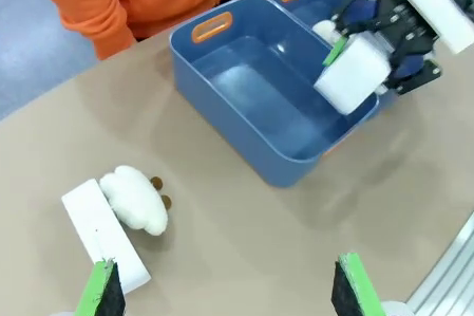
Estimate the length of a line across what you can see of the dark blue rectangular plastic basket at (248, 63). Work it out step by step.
Real size ≈ 28.6 cm
Edges: (202, 14), (329, 149)
Size in the image = √((329 − 202)² + (149 − 14)²) = 185 px
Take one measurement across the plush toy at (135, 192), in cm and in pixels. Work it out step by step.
Real size ≈ 10.2 cm
Edges: (119, 166), (160, 234)
Size in the image = √((160 − 119)² + (234 − 166)²) = 79 px
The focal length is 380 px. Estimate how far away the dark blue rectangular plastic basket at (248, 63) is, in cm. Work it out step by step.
Distance from the camera = focal length × real size ÷ size in the image = 380 × 28.6 ÷ 185 = 58.7 cm
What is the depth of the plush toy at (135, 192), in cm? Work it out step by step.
Distance from the camera = focal length × real size ÷ size in the image = 380 × 10.2 ÷ 79 = 49.1 cm
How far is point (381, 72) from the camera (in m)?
0.355
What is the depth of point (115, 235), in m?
0.409
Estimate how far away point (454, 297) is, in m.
0.635
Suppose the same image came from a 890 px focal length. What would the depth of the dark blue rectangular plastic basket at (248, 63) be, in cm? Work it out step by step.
Distance from the camera = focal length × real size ÷ size in the image = 890 × 28.6 ÷ 185 = 137.6 cm
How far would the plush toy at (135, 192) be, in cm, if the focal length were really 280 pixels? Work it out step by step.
Distance from the camera = focal length × real size ÷ size in the image = 280 × 10.2 ÷ 79 = 36.2 cm
